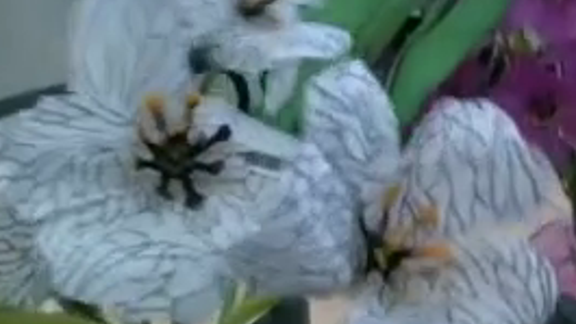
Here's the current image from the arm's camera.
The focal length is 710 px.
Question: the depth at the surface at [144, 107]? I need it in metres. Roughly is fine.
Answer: 0.12

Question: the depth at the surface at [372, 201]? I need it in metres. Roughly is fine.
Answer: 0.10

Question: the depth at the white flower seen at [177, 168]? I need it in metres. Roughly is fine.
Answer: 0.11

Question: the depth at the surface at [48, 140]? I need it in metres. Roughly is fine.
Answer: 0.12

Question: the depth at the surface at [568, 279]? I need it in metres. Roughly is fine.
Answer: 0.39

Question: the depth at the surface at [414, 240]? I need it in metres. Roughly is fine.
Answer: 0.10

